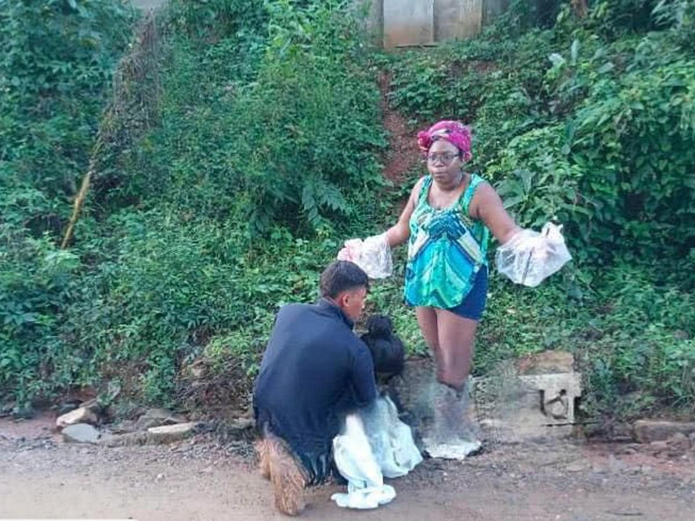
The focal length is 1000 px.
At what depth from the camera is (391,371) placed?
521 centimetres

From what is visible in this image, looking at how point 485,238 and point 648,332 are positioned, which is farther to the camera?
point 648,332

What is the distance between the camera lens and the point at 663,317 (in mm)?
6359

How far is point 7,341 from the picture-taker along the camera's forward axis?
261 inches

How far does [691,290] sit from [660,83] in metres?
1.47

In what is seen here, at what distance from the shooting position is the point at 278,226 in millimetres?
7684

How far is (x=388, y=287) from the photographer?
22.2 feet

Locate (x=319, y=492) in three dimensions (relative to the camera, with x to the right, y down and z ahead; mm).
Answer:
(-136, 1143, 4910)

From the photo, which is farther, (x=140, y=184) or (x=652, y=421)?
(x=140, y=184)

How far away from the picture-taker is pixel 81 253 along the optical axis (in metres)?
7.51

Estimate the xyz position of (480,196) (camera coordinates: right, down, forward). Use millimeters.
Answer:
(670, -321, 5000)

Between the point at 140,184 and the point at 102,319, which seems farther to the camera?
the point at 140,184

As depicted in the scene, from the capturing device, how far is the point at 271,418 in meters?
4.70

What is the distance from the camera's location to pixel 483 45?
374 inches

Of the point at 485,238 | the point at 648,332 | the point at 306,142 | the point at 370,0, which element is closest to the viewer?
the point at 485,238

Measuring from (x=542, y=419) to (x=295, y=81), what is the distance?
3.62 m

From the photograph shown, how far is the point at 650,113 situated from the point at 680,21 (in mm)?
1222

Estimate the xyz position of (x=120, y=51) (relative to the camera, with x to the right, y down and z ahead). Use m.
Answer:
(-2.16, -1.99, 9.46)

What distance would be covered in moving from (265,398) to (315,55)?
175 inches

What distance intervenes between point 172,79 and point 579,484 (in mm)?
5391

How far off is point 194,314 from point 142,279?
48 centimetres

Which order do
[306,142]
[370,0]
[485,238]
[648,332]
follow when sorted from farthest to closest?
[370,0] → [306,142] → [648,332] → [485,238]

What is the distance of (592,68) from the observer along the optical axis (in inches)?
311
